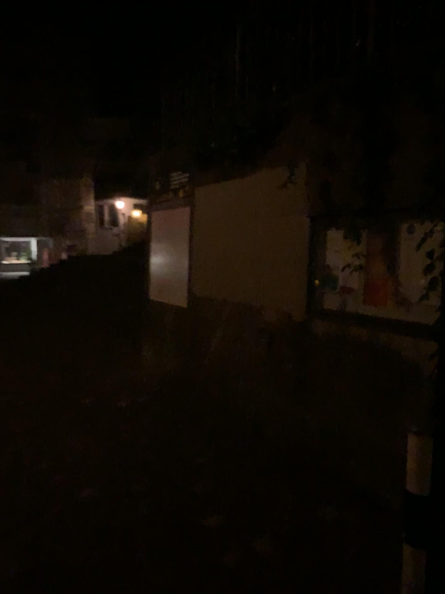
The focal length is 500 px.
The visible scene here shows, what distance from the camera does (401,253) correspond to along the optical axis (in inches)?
101

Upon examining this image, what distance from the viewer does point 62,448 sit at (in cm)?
353

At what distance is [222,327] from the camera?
13.3 ft

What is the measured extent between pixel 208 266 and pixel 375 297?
72.4 inches

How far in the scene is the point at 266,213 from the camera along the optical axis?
3.52 metres

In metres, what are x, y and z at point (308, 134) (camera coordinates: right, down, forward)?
(0.50, -0.91, 2.91)

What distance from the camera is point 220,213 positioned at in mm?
4090

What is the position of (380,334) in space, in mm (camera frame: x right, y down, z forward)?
(839, 231, 2643)

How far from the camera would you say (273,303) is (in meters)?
3.46

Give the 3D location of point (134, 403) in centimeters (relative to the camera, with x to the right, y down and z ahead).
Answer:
(-77, 100, 440)

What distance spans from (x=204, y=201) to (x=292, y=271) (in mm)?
1394

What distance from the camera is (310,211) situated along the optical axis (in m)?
3.10

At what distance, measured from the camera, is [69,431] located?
3.81 m

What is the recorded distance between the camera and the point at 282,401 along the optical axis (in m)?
3.37
